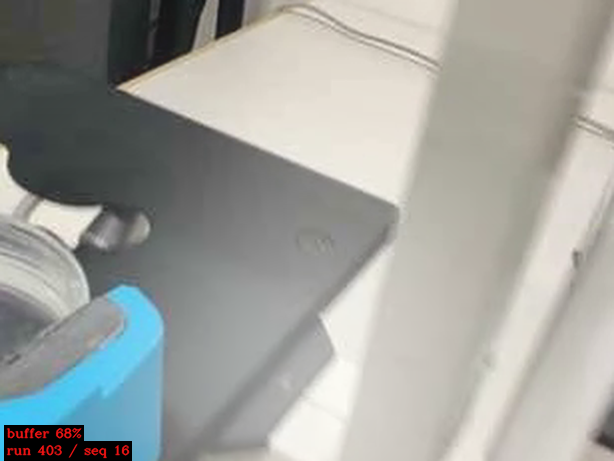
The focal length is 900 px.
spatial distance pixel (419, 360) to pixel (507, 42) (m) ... 0.078
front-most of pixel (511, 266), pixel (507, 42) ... pixel (507, 42)
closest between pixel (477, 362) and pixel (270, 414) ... pixel (477, 362)
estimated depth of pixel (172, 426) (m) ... 0.220
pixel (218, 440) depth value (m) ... 0.231
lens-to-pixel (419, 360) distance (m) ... 0.211
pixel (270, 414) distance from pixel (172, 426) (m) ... 0.033
